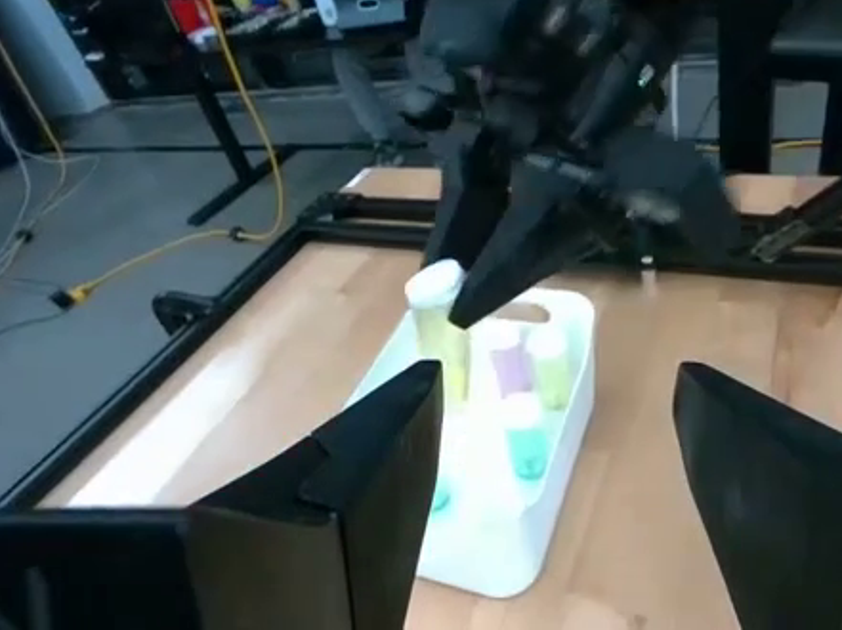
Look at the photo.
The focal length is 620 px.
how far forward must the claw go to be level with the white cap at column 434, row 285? about 16.7 centimeters
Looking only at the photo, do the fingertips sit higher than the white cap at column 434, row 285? no
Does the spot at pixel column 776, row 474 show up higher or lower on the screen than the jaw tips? lower
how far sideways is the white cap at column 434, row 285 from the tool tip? 4.1 centimeters to the left
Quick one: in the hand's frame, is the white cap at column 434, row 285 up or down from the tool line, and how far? 3.7 centimeters down
